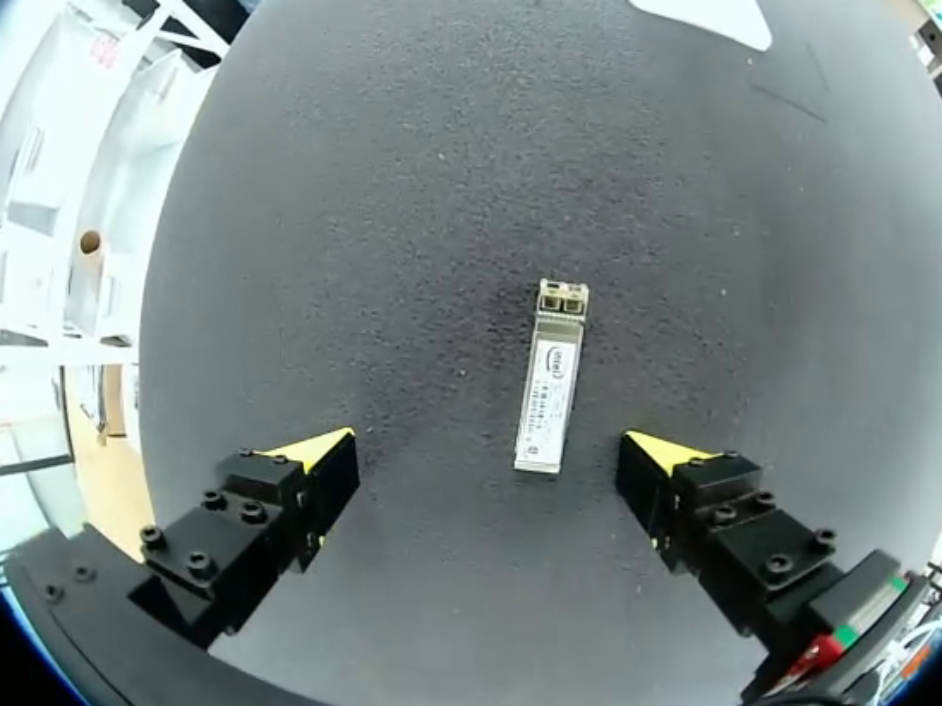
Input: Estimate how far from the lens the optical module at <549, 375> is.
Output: Around 10.0 cm.
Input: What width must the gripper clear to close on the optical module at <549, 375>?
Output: Around 1.4 cm.
